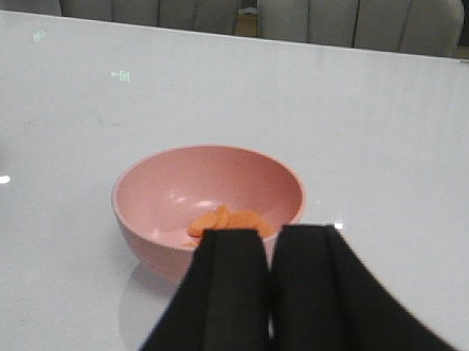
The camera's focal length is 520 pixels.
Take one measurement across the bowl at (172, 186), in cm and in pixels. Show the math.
True size ≈ 13.7 cm
Edges: (121, 229), (301, 183)
Size in the image = √((301 - 121)² + (229 - 183)²) = 186 px
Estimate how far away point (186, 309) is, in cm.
8.6
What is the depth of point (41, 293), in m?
0.355
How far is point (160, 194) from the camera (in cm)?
41.9
